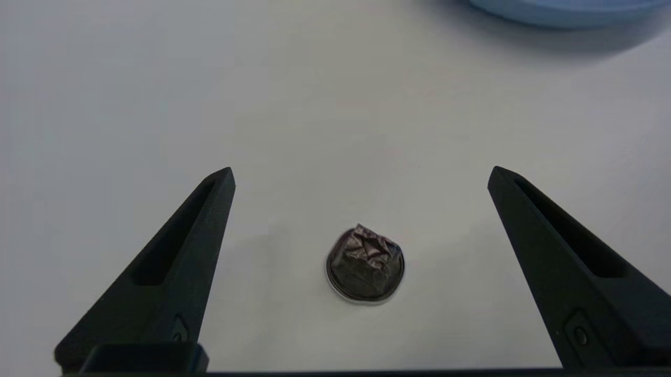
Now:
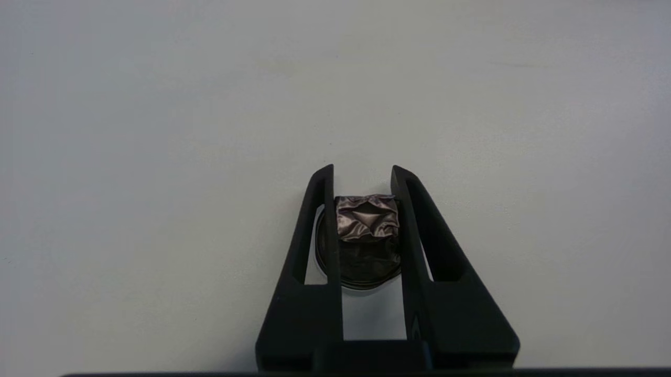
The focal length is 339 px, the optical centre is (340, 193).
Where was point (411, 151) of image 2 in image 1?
[387, 219]
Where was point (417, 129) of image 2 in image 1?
[390, 200]
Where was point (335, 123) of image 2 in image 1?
[324, 202]
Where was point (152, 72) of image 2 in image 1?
[182, 176]
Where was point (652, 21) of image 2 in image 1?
[579, 90]
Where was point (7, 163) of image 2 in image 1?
[78, 257]
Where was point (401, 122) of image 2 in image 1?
[377, 196]
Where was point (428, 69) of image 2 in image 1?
[396, 150]
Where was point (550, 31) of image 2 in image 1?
[494, 108]
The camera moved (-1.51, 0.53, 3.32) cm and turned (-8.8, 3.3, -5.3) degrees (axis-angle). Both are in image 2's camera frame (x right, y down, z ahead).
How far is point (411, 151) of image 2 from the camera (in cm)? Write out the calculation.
In image 1: (387, 219)
Lens distortion: small
Corrected for the turn = (387, 219) rotated by (8.8, -3.3, 5.3) degrees = (367, 170)
Shift in x = 367 - 411 = -44 px
Pixels from centre = 367 - 340 = 27 px
Depth = (focal length · move right - pixels from centre · move ahead) / shift = (339 · (-1.51) - 27 · 3.32) / (-44) = (-511.89 - 89.64) / (-44) = -601.53 / (-44) = 13.7 cm
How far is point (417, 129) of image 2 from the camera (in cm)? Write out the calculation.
In image 1: (390, 200)
Lens distortion: small
Corrected for the turn = (390, 200) rotated by (8.8, -3.3, 5.3) degrees = (372, 152)
Shift in x = 372 - 417 = -45 px
Pixels from centre = 372 - 340 = 32 px
Depth = (focal length · move right - pixels from centre · move ahead) / shift = (339 · (-1.51) - 32 · 3.32) / (-45) = (-511.89 - 106.24) / (-45) = -618.13 / (-45) = 13.7 cm
